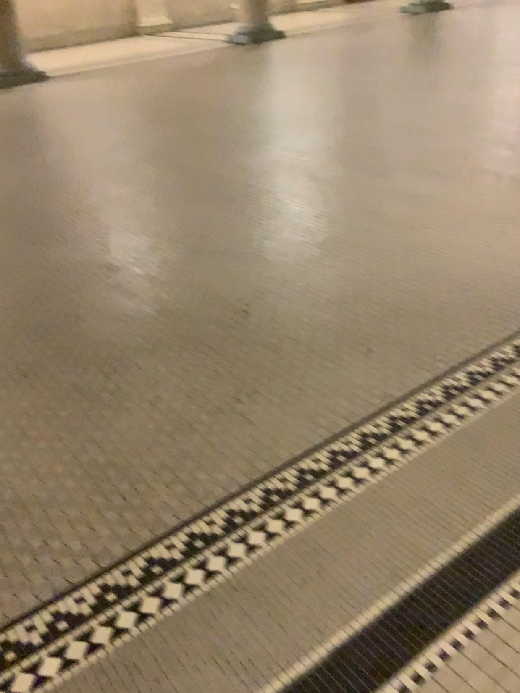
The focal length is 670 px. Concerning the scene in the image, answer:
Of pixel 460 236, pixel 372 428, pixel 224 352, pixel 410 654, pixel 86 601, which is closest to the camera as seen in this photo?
pixel 410 654

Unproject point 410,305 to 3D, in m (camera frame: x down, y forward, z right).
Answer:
(-0.17, 2.74, 0.61)

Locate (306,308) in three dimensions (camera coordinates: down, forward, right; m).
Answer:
(-0.16, 2.78, 0.19)

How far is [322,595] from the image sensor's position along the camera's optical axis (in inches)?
62.0

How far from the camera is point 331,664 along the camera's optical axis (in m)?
1.43

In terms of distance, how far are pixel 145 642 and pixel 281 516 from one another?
477 mm

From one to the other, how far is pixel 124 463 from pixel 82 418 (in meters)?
0.30

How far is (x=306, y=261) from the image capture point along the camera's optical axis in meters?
3.20

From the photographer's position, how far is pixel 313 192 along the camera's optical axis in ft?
13.4

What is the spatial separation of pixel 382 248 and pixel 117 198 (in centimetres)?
183

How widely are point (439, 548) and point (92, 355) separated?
4.92 ft

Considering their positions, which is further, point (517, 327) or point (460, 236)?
point (460, 236)

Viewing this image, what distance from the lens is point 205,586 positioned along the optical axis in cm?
161

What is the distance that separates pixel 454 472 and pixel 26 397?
147cm

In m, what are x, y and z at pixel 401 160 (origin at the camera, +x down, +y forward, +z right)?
(-1.26, 4.53, 0.96)

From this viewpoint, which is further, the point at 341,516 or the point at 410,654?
the point at 341,516

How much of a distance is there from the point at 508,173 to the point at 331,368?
96.9 inches

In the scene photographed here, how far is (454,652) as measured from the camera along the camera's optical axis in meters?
1.43

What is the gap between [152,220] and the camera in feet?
12.5

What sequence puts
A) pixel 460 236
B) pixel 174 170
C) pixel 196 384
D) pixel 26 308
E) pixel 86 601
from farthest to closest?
1. pixel 174 170
2. pixel 460 236
3. pixel 26 308
4. pixel 196 384
5. pixel 86 601

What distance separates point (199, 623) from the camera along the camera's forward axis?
1523 millimetres

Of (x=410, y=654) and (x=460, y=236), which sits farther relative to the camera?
(x=460, y=236)

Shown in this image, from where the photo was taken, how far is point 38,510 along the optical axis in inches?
73.7
